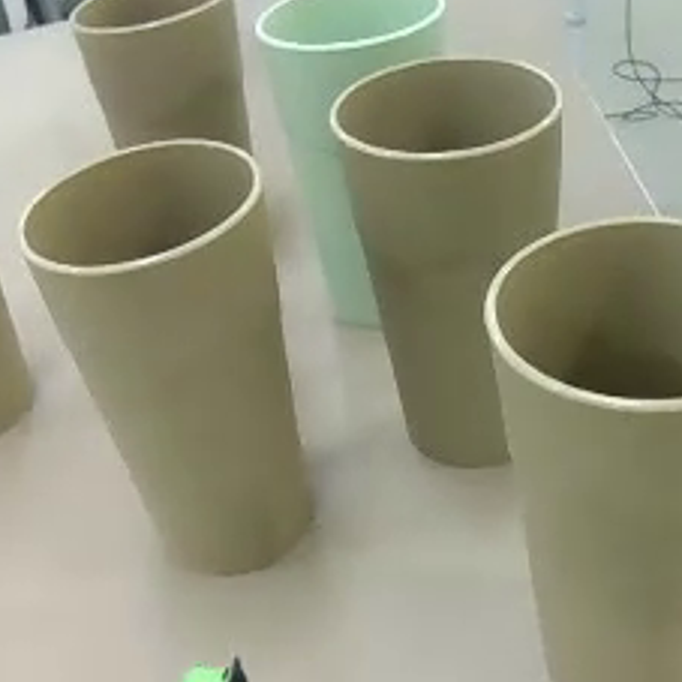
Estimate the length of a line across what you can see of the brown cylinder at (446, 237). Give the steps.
Physical size ≈ 16.9 cm
Edges: (446, 61), (446, 461)
Apparent size = 461 - 61 = 400 px
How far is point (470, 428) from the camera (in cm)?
45.6
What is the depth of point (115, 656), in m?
0.41
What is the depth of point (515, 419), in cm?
29.2
